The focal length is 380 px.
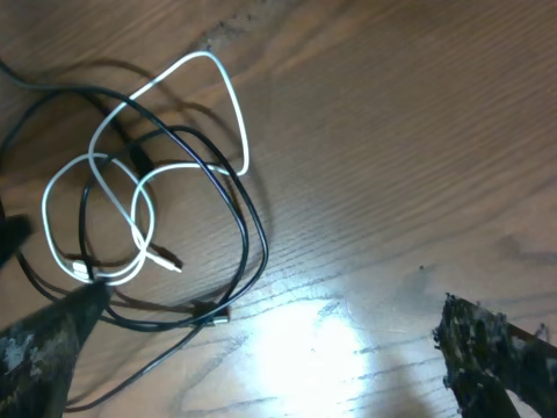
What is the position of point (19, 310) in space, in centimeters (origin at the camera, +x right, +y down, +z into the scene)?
(-24.9, 9.7, 33.9)

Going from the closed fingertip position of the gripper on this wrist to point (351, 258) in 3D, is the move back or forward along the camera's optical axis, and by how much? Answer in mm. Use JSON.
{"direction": "forward", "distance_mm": 210}

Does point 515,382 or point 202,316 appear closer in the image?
point 515,382

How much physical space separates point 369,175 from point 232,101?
0.12 meters

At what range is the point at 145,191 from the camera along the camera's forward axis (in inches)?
12.14

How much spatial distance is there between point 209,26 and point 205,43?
0.042ft

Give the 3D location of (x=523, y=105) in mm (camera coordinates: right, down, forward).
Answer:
(171, -73, 276)

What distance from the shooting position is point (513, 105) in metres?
0.28

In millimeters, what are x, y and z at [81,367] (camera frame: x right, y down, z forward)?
(-188, 152, 344)

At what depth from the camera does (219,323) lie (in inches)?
12.74

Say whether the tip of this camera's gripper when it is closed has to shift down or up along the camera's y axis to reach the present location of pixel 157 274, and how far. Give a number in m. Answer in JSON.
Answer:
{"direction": "down", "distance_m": 0.023}

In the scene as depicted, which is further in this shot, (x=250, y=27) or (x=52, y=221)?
(x=52, y=221)

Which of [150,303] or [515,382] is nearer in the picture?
[515,382]

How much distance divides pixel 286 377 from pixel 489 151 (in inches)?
9.50

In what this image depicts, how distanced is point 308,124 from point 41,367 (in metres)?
0.24

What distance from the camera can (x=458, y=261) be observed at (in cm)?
29.8

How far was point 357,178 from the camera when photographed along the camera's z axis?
293mm

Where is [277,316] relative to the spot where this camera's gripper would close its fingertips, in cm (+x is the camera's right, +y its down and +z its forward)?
(0.7, 5.6, 22.4)

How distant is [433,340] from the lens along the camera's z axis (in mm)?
311

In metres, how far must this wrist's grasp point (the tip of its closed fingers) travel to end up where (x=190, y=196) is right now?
0.23

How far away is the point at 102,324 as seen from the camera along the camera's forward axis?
333mm

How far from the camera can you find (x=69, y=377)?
0.09 metres

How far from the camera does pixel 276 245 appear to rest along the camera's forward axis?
30.8 centimetres

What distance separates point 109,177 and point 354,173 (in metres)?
0.20

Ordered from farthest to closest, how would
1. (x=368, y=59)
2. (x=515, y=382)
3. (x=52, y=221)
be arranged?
(x=52, y=221)
(x=368, y=59)
(x=515, y=382)

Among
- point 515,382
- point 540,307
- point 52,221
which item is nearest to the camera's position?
point 515,382

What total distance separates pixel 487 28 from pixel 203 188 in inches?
9.22
